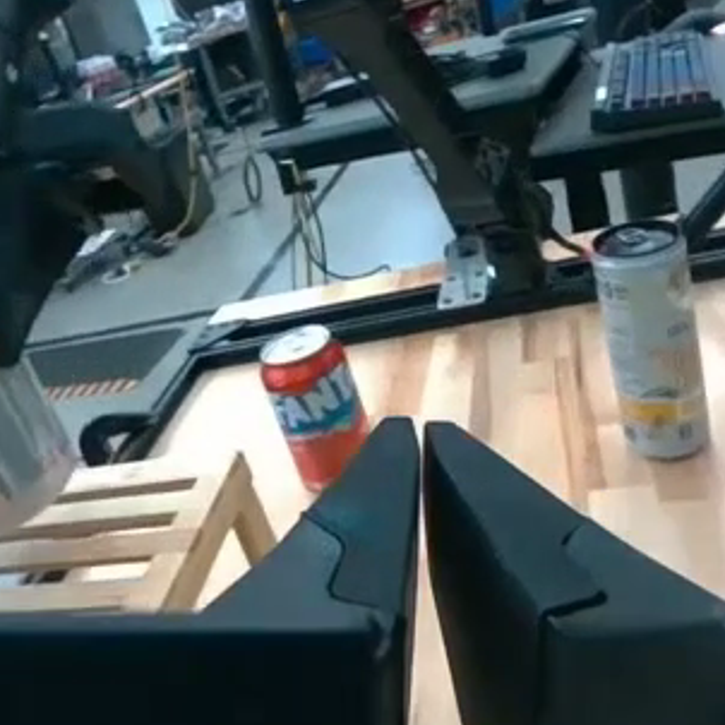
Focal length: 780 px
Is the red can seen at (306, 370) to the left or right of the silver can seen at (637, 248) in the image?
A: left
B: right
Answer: A
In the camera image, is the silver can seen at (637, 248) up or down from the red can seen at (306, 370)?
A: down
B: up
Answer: B
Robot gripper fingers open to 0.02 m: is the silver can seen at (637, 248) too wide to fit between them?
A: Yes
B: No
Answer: A
